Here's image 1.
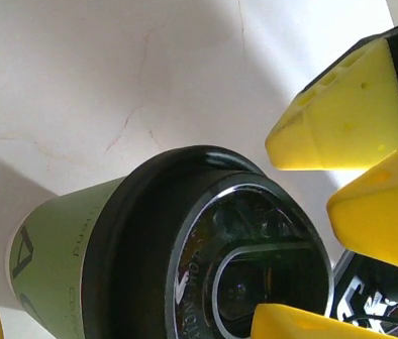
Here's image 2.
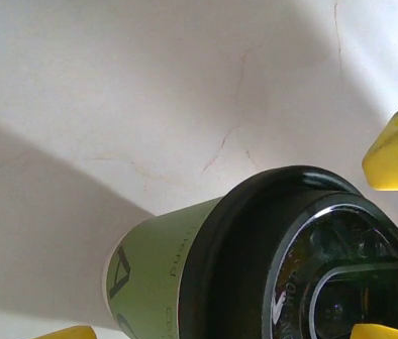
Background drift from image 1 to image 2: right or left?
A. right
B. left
A. right
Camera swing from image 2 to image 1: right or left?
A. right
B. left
A. right
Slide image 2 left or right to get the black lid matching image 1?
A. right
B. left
B. left
